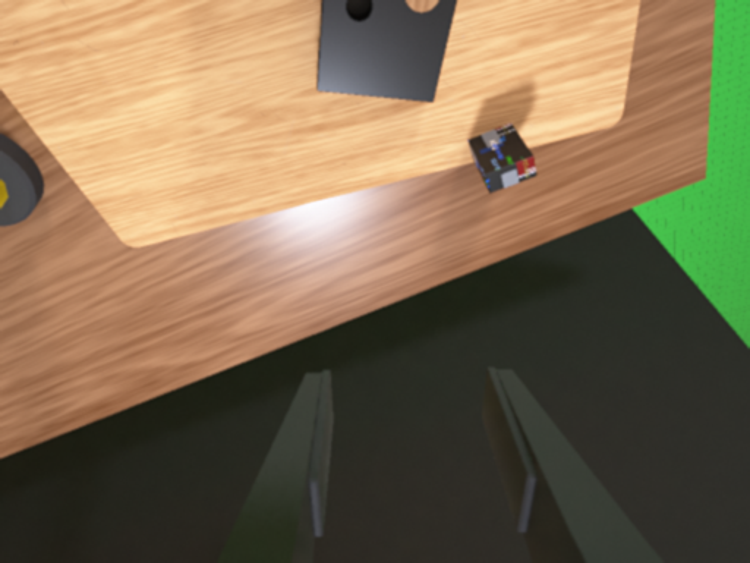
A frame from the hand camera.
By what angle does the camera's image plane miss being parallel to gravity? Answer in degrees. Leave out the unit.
45
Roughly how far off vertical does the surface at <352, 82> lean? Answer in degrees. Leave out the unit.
90
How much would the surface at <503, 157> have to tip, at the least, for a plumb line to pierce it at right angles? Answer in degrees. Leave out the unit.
90
